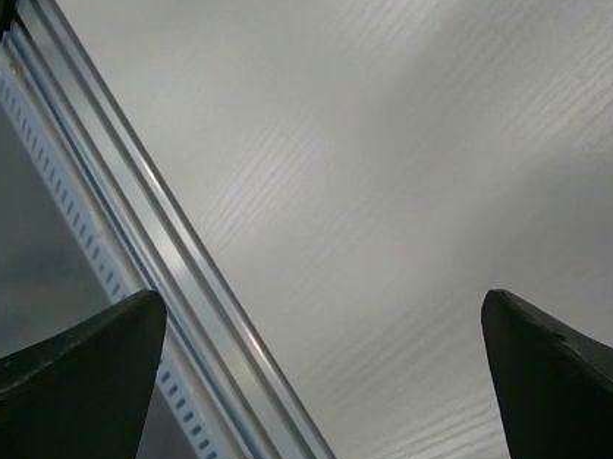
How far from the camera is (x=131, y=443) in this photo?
127 millimetres

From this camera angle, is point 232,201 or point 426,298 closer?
point 426,298

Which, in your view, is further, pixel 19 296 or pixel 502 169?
pixel 19 296

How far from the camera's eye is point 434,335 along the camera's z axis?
252 mm

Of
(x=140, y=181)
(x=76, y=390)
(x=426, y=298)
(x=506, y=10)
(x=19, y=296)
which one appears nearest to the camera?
(x=76, y=390)

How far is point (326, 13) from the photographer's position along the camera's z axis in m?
0.250

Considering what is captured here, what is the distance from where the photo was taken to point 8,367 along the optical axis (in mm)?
96

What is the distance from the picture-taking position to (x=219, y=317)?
0.363m

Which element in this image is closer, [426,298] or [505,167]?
[505,167]

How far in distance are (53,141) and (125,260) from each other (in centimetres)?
11.4

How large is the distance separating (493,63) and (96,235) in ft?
1.071

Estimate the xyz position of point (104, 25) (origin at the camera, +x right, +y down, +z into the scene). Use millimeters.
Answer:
(-130, -131, 374)

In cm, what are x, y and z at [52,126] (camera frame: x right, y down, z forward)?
(-19.6, -7.9, 45.0)

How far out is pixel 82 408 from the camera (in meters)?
0.102

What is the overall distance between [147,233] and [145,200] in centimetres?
2.4

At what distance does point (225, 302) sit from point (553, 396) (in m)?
0.270

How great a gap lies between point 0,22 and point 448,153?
0.394 m

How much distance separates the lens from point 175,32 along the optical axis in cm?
32.6

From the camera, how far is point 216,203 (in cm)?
33.7

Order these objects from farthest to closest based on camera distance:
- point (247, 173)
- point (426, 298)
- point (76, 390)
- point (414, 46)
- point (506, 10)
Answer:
point (247, 173)
point (426, 298)
point (414, 46)
point (506, 10)
point (76, 390)

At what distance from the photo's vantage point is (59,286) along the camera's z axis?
1.685 feet

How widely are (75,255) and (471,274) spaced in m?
0.355

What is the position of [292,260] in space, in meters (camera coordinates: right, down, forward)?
(-0.007, 0.016, 0.304)
